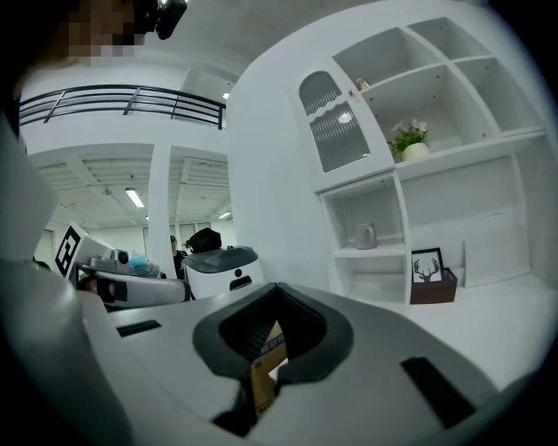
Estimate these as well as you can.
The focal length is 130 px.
**Question:** By what amount is the point at (x=164, y=232) deeper than the point at (x=376, y=241) (m)?
**Answer:** 0.672

**Question:** The point at (x=179, y=119) vs the point at (x=392, y=242), which is nearer the lens?
**Answer:** point at (x=392, y=242)

**Question:** Give the depth of the point at (x=330, y=186) relative to the camera. In m, please.
**Answer:** 0.456

**Question:** camera to the point at (x=242, y=259) distance pls
In m, please.
**Answer:** 0.861

**Question:** How far from the camera would you say the point at (x=221, y=145) is (m)?
**Answer:** 1.713

**Question:** What's the length of the vector from the point at (x=164, y=232) to the point at (x=242, y=259) (m)?
**Answer:** 0.977

**Question:** In the actual world, the point at (x=179, y=119) is how far from the point at (x=376, y=241) (m)?
**Answer:** 2.806

